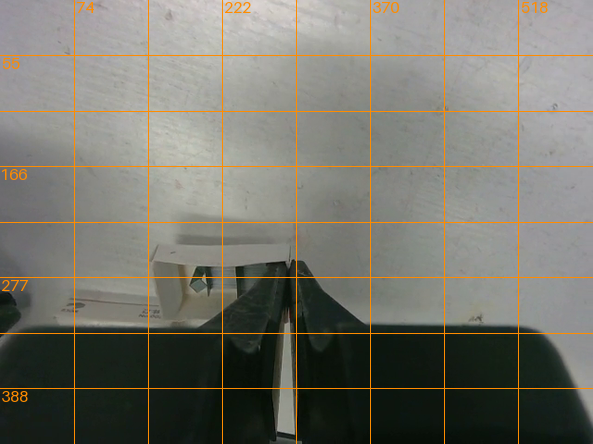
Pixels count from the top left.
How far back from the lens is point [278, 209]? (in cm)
15.5
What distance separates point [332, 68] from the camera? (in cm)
13.3
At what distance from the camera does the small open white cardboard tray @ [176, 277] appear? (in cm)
15.2
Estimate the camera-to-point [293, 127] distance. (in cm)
14.2
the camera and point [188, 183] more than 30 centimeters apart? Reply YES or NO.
NO.
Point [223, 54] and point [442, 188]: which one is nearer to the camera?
point [223, 54]
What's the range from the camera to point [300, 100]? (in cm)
13.8
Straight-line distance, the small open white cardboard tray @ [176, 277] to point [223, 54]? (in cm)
9.0
